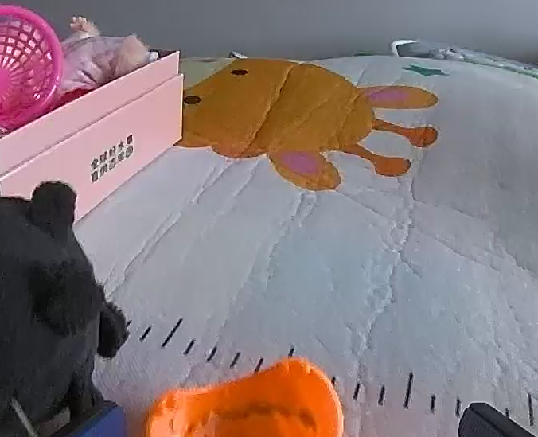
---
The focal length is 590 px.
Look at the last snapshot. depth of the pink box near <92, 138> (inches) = 12.1
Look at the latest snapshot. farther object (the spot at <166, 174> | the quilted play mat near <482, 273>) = spot at <166, 174>
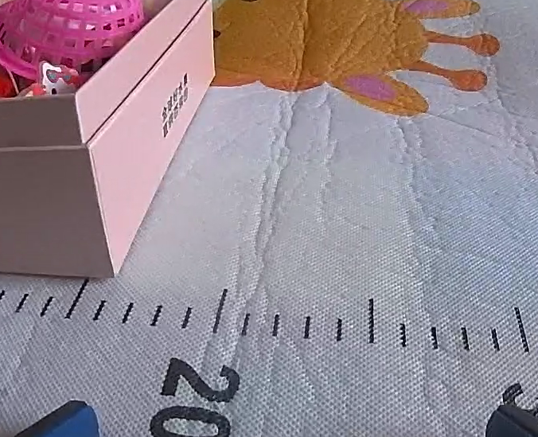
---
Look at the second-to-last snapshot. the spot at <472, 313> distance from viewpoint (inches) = 10.4
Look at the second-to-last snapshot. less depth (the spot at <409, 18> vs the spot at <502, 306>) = spot at <502, 306>
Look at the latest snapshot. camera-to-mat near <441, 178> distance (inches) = 9.9
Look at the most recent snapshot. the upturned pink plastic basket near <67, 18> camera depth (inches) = 8.2
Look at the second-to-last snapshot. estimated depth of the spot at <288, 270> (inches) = 11.4
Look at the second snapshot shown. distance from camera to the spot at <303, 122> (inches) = 11.8
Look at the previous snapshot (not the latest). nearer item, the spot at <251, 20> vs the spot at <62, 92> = spot at <62, 92>
